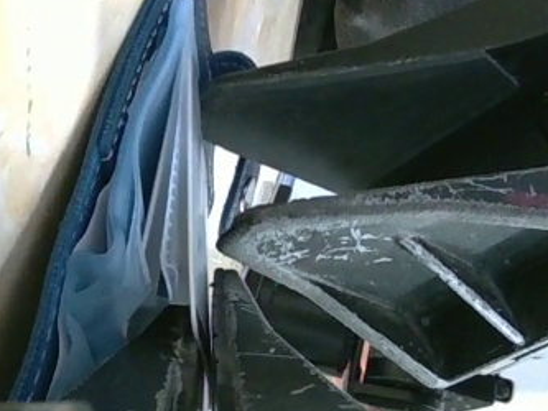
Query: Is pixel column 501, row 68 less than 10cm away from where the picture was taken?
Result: no
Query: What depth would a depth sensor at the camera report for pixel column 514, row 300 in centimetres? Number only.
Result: 17.1
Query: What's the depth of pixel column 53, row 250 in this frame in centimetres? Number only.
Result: 10.7
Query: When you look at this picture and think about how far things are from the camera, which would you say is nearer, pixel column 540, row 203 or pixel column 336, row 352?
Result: pixel column 540, row 203
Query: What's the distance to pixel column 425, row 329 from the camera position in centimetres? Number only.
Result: 17.9
